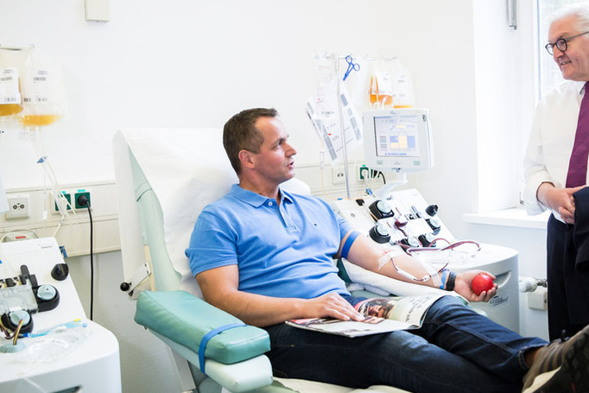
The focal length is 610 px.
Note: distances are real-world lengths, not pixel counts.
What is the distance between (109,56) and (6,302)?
105 cm

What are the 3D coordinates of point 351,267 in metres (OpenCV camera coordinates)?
(0.20, 0.24, 2.10)

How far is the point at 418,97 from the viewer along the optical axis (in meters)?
3.02

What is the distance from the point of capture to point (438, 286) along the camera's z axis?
191 cm

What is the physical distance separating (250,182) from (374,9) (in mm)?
1563

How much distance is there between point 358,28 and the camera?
3067 mm

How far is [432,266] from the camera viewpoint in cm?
207

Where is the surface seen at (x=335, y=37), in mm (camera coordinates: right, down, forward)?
(203, -782, 2963)

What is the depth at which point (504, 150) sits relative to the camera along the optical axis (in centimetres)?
286

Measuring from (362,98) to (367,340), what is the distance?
1.48 m

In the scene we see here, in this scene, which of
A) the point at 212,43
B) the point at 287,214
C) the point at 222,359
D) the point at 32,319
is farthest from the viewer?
the point at 212,43

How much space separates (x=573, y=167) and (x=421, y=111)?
617mm

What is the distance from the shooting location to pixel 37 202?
2.12 m

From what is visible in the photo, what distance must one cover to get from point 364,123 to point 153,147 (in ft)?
3.00

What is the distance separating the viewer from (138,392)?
2.35 meters

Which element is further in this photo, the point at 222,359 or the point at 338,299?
the point at 338,299

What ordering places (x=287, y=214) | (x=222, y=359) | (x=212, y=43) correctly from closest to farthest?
(x=222, y=359) < (x=287, y=214) < (x=212, y=43)

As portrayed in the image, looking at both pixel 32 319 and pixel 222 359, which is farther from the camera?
pixel 32 319

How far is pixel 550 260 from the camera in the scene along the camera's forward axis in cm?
200

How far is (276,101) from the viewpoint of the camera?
2759mm

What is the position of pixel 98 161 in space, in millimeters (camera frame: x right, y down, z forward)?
(-720, -131, 2277)

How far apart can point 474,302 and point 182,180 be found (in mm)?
1037
